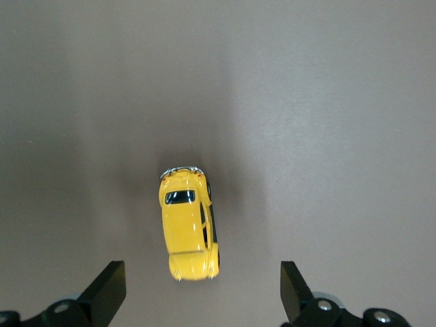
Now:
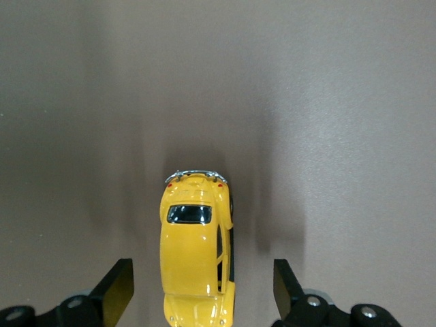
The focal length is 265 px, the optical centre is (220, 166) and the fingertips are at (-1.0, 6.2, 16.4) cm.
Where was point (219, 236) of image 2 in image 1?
[201, 209]
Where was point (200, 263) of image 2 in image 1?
[191, 230]
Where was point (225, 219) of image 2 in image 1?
[205, 198]
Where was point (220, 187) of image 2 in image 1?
[199, 177]
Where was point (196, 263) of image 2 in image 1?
[188, 231]
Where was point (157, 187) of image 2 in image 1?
[150, 177]
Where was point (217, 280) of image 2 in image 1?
[204, 240]
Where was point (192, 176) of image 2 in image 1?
[179, 171]
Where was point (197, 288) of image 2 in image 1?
[191, 247]
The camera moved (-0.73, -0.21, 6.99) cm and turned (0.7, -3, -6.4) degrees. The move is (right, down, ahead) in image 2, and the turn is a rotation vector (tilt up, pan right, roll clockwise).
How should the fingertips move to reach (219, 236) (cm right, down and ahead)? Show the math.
Match in image 1: (201, 209)
Lens distortion: small
Without the rotation = (201, 209) rotated by (-0.7, 3, 6.4) degrees = (210, 211)
Shift in y = 211 - 236 = -25 px
Pixels from centre = 211 - 166 = 45 px
Depth = (focal length × move down - pixels from centre × move ahead) / shift = (265 × (-0.21) - 45 × 6.99) / (-25) = (-55.65 - 314.55) / (-25) = -370.2 / (-25) = 14.8 cm
Right of the camera = (x - centre x) × depth / focal length = (219 - 220) × 14.8 / 265 = -0.1 cm
Down from the camera = (y - centre y) × depth / focal length = (236 - 166) × 14.8 / 265 = 3.9 cm
Offset = (right, down, depth) - fingertips = (-0.1, 3.9, 14.8) - (-1.0, 6.2, 16.4) = (0.9, -2.3, -1.6) cm
Would the fingertips close on that exact spot? no
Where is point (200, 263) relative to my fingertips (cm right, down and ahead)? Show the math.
Match in image 1: (191, 230)
Lens distortion: small
Without the rotation = (191, 230) rotated by (-0.7, 3, 6.4) degrees = (198, 230)
Shift in y = 230 - 263 = -33 px
Pixels from centre = 230 - 166 = 64 px
Depth = (focal length × move down - pixels from centre × move ahead) / shift = (265 × (-0.21) - 64 × 6.99) / (-33) = (-55.65 - 447.36) / (-33) = -503.01 / (-33) = 15.2 cm
Right of the camera = (x - centre x) × depth / focal length = (200 - 220) × 15.2 / 265 = -1.1 cm
Down from the camera = (y - centre y) × depth / focal length = (263 - 166) × 15.2 / 265 = 5.6 cm
Offset = (right, down, depth) - fingertips = (-1.1, 5.6, 15.2) - (-1.0, 6.2, 16.4) = (-0.1, -0.6, -1.2) cm
Would the fingertips close on that exact spot? yes
